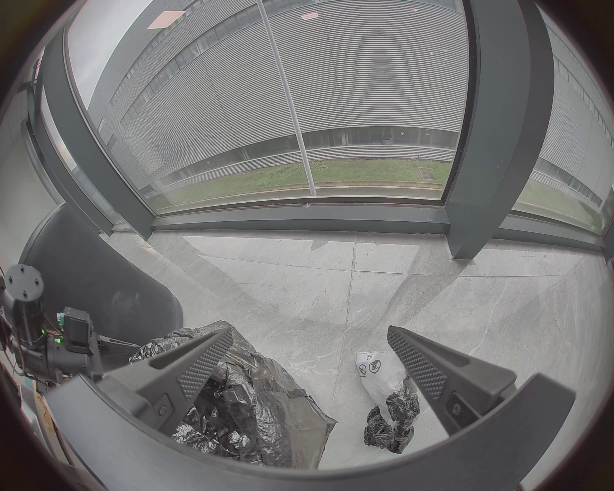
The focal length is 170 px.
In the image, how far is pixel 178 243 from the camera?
2.139 ft

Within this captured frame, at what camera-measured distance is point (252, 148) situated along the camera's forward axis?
413 mm

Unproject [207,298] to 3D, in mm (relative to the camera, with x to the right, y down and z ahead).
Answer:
(-287, 152, 434)

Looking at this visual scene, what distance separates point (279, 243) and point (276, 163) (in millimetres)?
234

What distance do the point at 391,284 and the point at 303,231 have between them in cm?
28.8

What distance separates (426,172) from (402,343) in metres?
0.429

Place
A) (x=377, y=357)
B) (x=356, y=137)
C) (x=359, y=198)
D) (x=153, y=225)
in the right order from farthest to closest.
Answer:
1. (x=153, y=225)
2. (x=359, y=198)
3. (x=356, y=137)
4. (x=377, y=357)

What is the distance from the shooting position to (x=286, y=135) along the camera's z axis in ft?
1.197

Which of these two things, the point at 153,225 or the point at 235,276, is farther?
the point at 153,225

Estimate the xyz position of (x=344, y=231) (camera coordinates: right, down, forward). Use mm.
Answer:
(113, -43, 469)

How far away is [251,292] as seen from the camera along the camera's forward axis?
415mm

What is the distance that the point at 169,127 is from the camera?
0.376m

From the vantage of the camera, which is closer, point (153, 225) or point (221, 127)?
point (221, 127)

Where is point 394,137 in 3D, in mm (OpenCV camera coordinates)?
(199, -242, 300)

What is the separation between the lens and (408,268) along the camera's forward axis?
35.7 centimetres

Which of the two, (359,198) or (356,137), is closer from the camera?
(356,137)

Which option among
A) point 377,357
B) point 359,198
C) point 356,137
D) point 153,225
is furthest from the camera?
point 153,225

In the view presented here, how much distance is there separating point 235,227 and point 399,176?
1.810 ft

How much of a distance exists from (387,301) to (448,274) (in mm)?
172

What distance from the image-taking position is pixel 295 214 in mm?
498

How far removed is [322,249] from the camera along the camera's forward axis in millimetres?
451

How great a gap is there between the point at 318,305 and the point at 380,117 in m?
0.431

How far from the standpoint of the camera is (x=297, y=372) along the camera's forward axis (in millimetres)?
280
